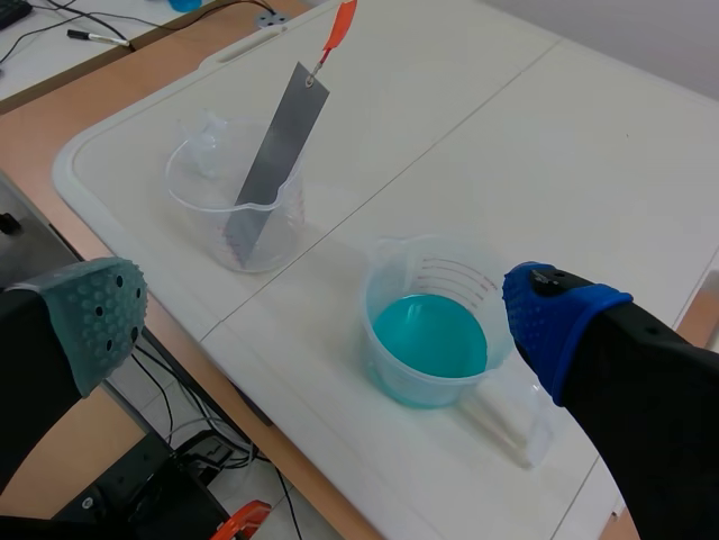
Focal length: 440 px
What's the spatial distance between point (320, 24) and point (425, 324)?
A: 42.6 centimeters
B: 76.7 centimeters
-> A: 42.6 centimeters
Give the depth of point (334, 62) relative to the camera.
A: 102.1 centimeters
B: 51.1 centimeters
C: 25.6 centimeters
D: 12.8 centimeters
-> B: 51.1 centimeters
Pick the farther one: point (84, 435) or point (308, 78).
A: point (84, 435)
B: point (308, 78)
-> A: point (84, 435)
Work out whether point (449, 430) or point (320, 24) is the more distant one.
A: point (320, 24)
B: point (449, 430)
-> A: point (320, 24)
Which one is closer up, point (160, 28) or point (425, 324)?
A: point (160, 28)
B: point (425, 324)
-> B: point (425, 324)
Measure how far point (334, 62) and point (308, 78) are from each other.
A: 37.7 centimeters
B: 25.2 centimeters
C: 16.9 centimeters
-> B: 25.2 centimeters
